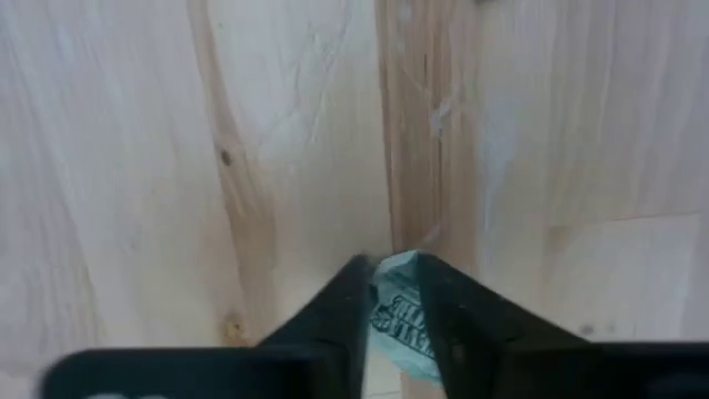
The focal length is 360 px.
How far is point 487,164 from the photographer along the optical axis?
0.331ft

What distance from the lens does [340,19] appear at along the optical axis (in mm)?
90

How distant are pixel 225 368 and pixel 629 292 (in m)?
0.13

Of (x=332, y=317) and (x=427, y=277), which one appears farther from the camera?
(x=427, y=277)

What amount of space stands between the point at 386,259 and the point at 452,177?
3.1 centimetres

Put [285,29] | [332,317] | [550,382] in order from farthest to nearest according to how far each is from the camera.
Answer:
[285,29] → [332,317] → [550,382]

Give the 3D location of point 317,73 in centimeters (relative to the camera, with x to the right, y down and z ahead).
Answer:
(-1.0, -3.4, 9.3)

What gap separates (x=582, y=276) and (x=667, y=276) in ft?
0.09

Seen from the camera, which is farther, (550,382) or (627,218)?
(627,218)

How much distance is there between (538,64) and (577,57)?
0.035 ft

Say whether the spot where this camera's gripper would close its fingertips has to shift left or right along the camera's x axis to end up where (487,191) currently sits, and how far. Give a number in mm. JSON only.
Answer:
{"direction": "right", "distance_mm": 27}

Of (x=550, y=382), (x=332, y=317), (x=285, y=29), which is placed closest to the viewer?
(x=550, y=382)

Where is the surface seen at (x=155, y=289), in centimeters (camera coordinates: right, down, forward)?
(-6.1, 2.6, 10.7)

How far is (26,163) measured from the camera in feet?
0.32

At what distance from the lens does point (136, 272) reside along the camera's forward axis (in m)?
0.10

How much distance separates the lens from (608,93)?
97 millimetres

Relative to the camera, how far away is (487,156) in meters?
0.10

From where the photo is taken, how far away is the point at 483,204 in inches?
4.10

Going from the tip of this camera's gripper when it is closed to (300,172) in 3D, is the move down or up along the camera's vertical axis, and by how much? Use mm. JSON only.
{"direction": "up", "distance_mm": 28}

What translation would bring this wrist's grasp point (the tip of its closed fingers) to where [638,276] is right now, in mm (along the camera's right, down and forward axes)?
(79, 4, 3)

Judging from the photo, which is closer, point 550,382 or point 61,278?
point 550,382

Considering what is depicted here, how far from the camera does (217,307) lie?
0.359 feet

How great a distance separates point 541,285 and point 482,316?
0.06 metres

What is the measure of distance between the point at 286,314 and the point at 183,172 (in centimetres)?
5.2

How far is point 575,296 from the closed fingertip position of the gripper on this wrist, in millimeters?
60

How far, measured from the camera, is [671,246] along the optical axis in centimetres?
11.0

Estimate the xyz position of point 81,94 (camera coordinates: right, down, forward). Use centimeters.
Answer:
(-7.2, -2.8, 9.2)
